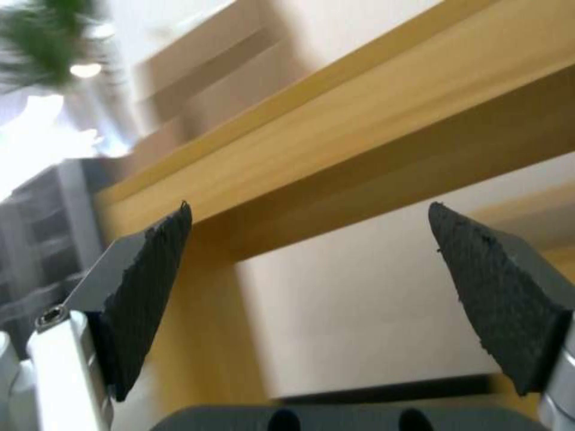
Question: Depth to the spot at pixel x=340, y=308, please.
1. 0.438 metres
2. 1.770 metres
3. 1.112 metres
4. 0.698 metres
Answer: 3

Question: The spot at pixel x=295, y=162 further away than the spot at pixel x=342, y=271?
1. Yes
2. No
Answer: 2

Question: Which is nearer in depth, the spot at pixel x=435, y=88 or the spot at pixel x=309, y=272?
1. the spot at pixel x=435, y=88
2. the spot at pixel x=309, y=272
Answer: 1

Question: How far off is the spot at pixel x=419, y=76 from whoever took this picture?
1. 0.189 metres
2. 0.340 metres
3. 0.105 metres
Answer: 2

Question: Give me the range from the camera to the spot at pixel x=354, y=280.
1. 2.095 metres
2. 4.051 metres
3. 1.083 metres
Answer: 3

